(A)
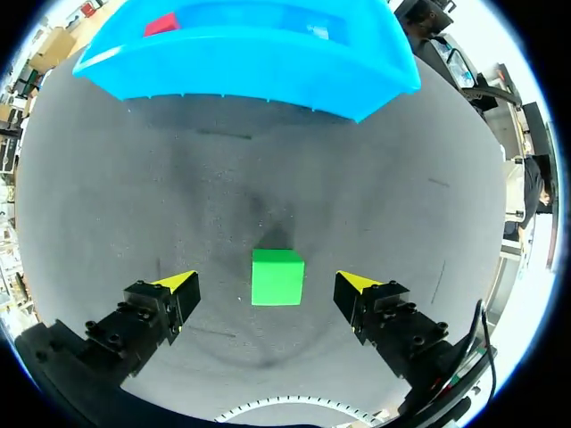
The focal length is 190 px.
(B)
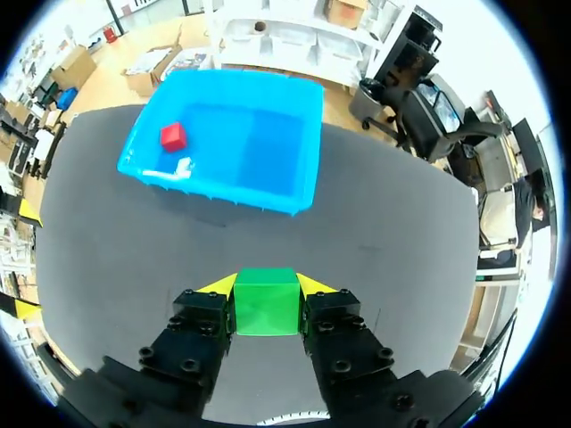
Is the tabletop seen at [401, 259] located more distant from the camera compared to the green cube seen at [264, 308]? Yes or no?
yes
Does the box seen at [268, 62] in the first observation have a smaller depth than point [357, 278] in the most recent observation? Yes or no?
yes
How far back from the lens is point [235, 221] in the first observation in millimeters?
122mm
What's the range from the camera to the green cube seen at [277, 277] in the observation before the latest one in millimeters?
97mm
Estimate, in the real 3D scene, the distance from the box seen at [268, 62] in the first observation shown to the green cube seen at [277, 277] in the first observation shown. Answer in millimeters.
115mm
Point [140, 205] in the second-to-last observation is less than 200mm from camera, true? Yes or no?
yes
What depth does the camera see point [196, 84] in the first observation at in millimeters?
101mm
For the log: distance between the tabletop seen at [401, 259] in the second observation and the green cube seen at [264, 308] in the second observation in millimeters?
245mm
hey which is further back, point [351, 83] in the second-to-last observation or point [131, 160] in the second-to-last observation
point [131, 160] in the second-to-last observation
